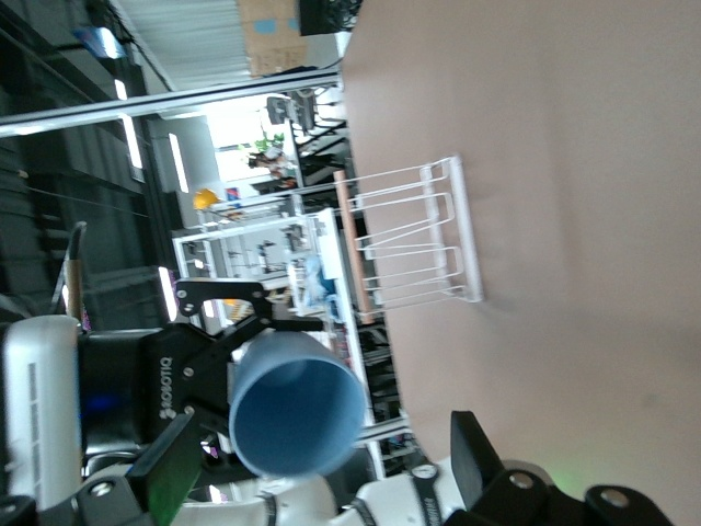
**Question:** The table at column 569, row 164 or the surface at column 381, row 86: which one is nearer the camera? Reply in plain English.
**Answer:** The closer one is the table at column 569, row 164.

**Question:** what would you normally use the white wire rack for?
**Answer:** holding or drying dishes

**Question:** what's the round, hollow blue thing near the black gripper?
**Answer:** it's a blue cup.

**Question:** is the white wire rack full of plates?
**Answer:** no, it's empty

